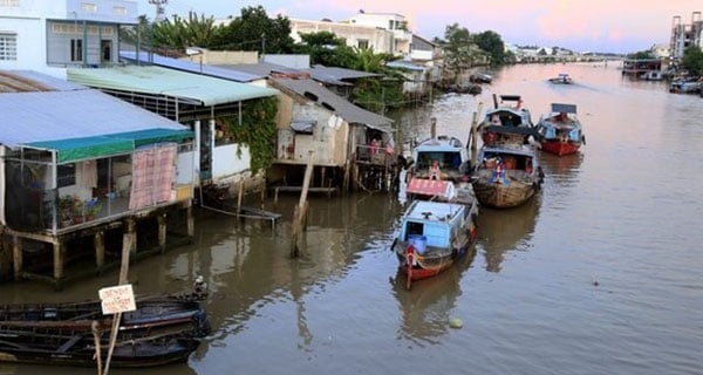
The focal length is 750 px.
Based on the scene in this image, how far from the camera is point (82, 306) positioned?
13.9 metres

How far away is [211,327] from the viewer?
1532 cm

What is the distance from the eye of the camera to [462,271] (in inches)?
799

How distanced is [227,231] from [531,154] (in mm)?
13844

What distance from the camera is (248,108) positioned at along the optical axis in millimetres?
25234

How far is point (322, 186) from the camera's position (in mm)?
27531

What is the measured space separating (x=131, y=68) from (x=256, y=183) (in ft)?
18.6

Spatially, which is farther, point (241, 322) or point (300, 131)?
point (300, 131)

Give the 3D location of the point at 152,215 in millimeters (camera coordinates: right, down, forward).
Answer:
(-5047, 700, 19000)

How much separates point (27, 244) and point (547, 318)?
39.4ft

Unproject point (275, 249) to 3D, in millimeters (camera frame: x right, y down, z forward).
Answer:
(-2138, 1741, 21156)

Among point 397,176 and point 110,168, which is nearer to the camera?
point 110,168

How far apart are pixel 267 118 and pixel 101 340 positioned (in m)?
14.0

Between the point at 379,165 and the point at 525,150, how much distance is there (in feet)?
22.6

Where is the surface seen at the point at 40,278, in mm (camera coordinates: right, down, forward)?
(-6943, 2027, 16688)

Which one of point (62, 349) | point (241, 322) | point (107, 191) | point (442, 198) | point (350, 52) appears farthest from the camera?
point (350, 52)

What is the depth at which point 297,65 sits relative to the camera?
4219cm

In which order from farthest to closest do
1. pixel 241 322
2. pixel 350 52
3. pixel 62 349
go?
pixel 350 52 → pixel 241 322 → pixel 62 349

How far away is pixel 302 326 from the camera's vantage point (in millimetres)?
15922

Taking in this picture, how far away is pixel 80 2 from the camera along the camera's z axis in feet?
76.4

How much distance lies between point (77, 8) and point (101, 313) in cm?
1306

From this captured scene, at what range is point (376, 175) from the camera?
1145 inches

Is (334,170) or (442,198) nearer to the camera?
(442,198)
